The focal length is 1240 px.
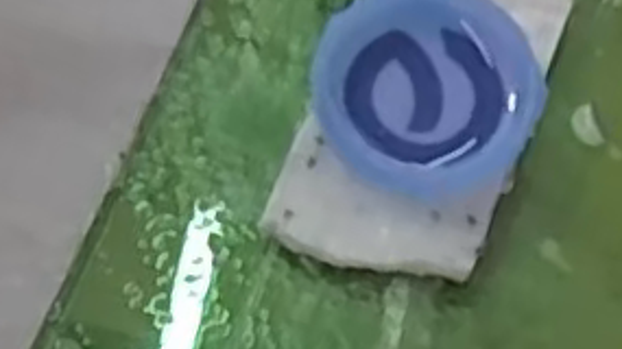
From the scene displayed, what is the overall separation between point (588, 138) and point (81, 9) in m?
0.067

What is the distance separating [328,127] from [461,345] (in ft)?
0.100

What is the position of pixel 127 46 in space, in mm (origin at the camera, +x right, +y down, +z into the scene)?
(-24, -17, 163)

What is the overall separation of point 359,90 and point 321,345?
3.2cm

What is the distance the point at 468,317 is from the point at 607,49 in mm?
40

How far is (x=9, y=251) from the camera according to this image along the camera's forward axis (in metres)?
0.151

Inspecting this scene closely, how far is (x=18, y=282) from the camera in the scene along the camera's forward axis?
0.493ft

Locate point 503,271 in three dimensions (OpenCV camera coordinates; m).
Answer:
(0.022, 0.011, 0.147)

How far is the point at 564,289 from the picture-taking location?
0.478 ft

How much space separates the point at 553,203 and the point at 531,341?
0.68 inches

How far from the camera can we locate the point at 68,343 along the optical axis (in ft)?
0.465

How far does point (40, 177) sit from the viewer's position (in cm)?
15.5

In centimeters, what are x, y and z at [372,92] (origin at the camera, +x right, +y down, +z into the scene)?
(0.7, -1.0, 15.2)

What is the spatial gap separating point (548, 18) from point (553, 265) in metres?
0.032

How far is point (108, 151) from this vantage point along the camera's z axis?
0.516 feet

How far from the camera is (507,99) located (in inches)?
5.94

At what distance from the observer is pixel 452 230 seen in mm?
145

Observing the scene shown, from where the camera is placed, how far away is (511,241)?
5.82 inches
